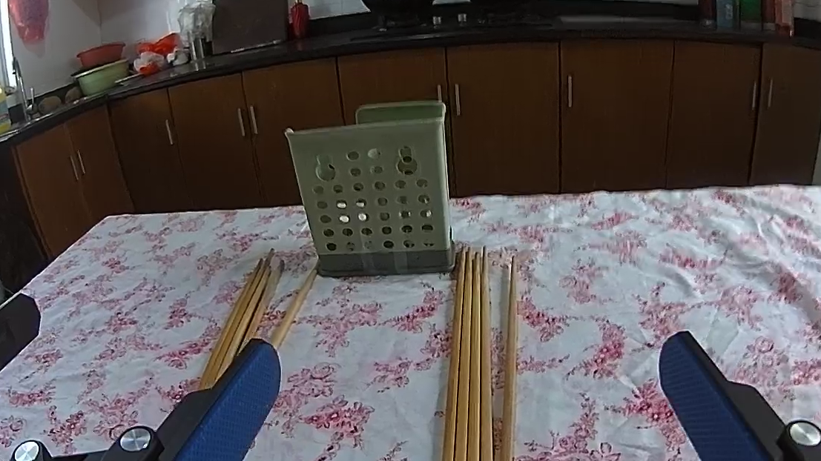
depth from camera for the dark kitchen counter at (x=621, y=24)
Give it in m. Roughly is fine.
1.51 metres.
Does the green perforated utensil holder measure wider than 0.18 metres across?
No.
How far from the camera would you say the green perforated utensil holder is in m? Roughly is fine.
0.38 metres.
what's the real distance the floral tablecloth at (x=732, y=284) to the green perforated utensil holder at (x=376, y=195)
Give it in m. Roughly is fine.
0.32 metres.
